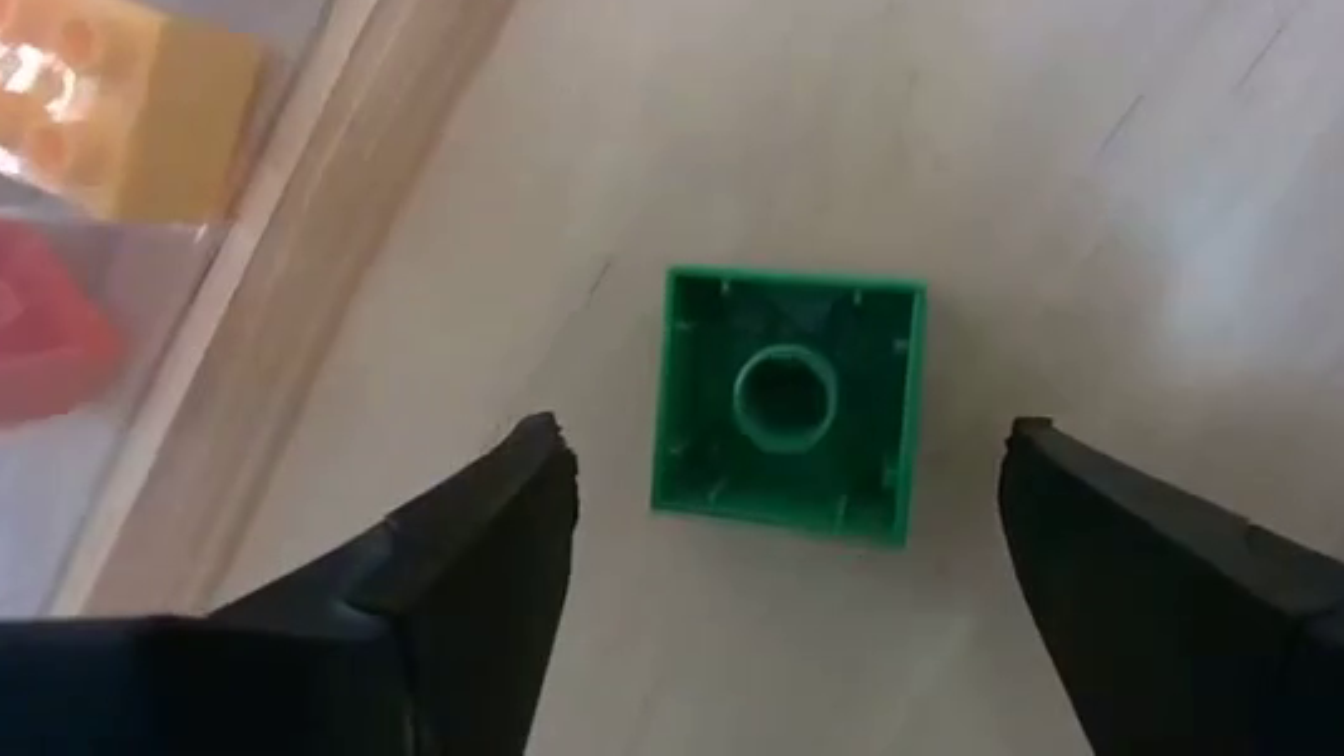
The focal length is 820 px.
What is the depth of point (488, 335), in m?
0.133
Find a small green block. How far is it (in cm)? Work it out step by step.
Location: (790, 403)
Endpoints: (780, 523), (798, 275)
Apparent span = sqrt((798 - 780)^2 + (523 - 275)^2) = 249 px
Real span ≈ 3.5 cm
Depth = focal length * real span / apparent span = 820 * 3.5 / 249 = 11.5 cm
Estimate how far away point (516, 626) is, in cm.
8.1
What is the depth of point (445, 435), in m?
0.136
